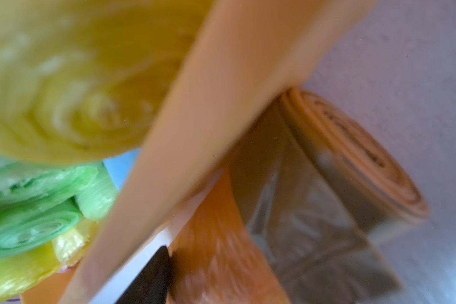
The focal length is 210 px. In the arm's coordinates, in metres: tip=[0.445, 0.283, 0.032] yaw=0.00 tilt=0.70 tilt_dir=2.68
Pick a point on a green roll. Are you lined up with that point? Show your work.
Green roll: at (3, 242)
Where the gripper would land if it went straight down: (234, 256)
Error right in the picture ~ -0.106 m
Error up in the picture ~ -0.006 m, ignoring height (the point only appears above the landing spot because of the viewpoint)
Picture right, in the arm's axes = (cos(yaw), sin(yaw)) = (cos(0.00), sin(0.00)) = (1.000, 0.000)
Picture up, in the arm's axes = (-sin(yaw), cos(yaw)) = (0.000, 1.000)
Move = error right * picture right + error up * picture up = -0.106 * (1.000, 0.000) + (-0.006) * (0.000, 1.000) = (-0.106, -0.006) m
Goal = tip + move = (0.445, 0.283) + (-0.106, -0.006) = (0.339, 0.277) m
Distance to move = sqrt((-0.106)**2 + (-0.006)**2) = 0.106 m
Lined up (within 0.02 m)? 0.106 >= 0.02, so no
